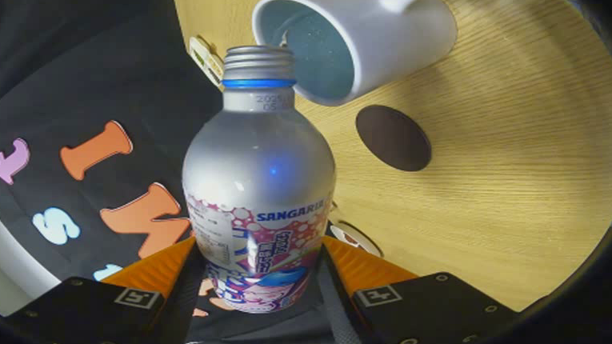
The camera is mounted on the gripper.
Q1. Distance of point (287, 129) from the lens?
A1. 0.091 m, roughly.

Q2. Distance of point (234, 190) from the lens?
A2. 0.084 m, roughly.

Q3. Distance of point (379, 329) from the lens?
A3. 0.062 m, roughly.

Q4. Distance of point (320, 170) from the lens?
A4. 0.095 m, roughly.

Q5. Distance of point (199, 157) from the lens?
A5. 0.088 m, roughly.

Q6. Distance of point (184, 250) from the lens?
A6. 0.115 m, roughly.

